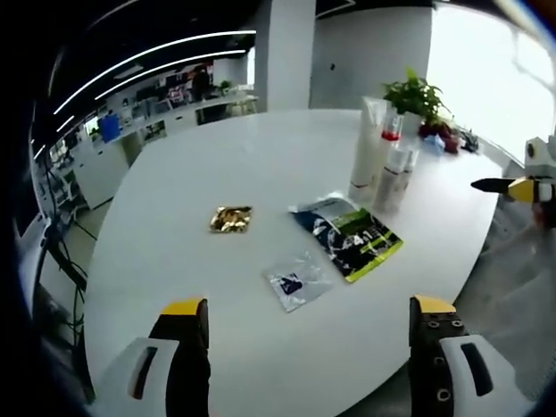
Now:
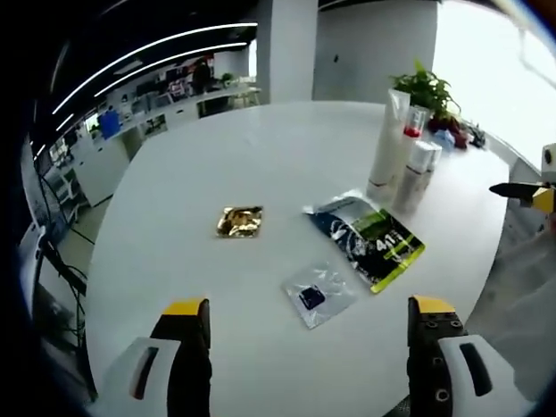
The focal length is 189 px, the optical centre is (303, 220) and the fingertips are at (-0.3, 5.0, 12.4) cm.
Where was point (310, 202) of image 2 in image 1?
[295, 202]
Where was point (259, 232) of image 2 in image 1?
[247, 228]
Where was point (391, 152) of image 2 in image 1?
[369, 155]
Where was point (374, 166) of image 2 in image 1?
[354, 168]
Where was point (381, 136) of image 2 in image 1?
[359, 140]
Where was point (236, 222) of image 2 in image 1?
[228, 219]
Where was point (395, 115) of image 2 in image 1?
[372, 120]
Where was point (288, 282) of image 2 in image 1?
[270, 271]
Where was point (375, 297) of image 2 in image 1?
[350, 286]
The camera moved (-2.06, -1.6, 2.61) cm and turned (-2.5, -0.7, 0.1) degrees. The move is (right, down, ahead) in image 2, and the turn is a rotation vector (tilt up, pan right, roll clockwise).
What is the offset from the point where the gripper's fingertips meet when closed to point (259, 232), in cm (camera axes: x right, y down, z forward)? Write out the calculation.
Same point in image 1: (247, 228)
Lens distortion: small
Without the rotation = (247, 228) rotated by (2.5, 0.7, -0.1) degrees = (250, 220)
Disparity in y = 220 - 232 = -12 px
Pixels from centre = 220 - 220 = 0 px
Depth = (focal length × move down - pixels from centre × move ahead) / disparity = (189 × (-1.6) - 0 × 2.61) / (-12) = (-302.4 - 0) / (-12) = -302.4 / (-12) = 25.2 cm
Right of the camera ≈ -6.0 cm
Down from the camera ≈ 1.7 cm
From the fingertips = (right, down, depth) - fingertips = (-6.0, 1.7, 25.2) - (-0.3, 5.0, 12.4) = (-5.7, -3.3, 12.8) cm
Would the fingertips close on that exact spot? no
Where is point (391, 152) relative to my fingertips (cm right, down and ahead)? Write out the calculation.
Same point in image 1: (369, 155)
Lens distortion: too large to triangulate
Depth ≈ 24.3 cm
Right of the camera ≈ 12.9 cm
Down from the camera ≈ -9.9 cm
From the fingertips = (right, down, depth) - fingertips = (12.9, -9.9, 24.3) - (-0.3, 5.0, 12.4) = (13.2, -14.9, 11.9) cm
Would the fingertips close on that exact spot? no
